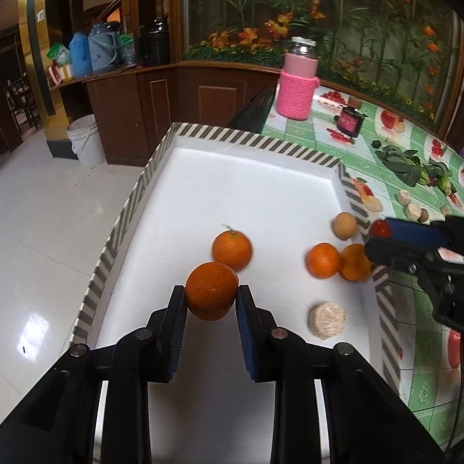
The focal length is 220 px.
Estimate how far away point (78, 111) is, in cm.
141.4
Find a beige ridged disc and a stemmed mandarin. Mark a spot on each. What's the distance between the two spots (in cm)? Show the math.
Beige ridged disc: at (328, 319), depth ≈ 13.6 cm
Stemmed mandarin: at (232, 250), depth ≈ 15.5 cm
Difference in the image plane ≈ 8.7 cm
Depth difference = 15.5 − 13.6 = 1.9 cm
Straight-line distance = √(difference in the image plane² + depth difference²) = √(8.7² + 1.9²) = 8.9 cm
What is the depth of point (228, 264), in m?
0.158
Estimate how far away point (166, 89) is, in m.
1.120
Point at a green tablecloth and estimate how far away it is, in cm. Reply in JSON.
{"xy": [314, 122], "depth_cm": 40.8}
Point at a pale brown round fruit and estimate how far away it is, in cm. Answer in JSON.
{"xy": [345, 226], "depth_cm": 19.3}
